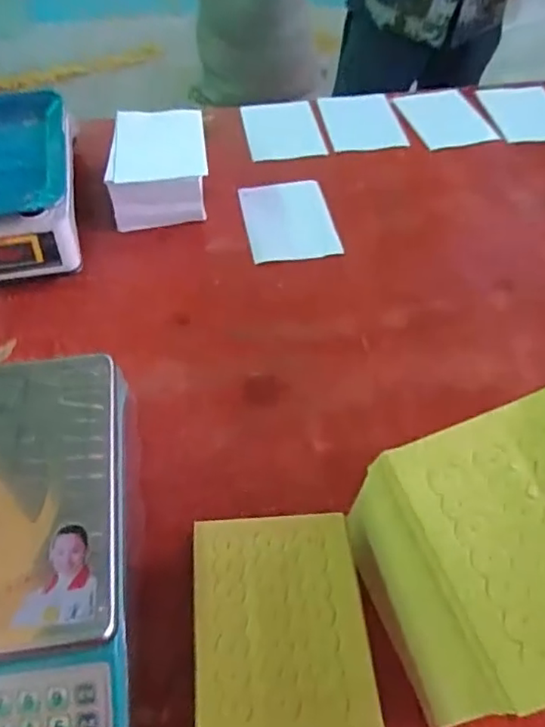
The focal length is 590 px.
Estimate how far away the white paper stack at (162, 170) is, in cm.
76.5
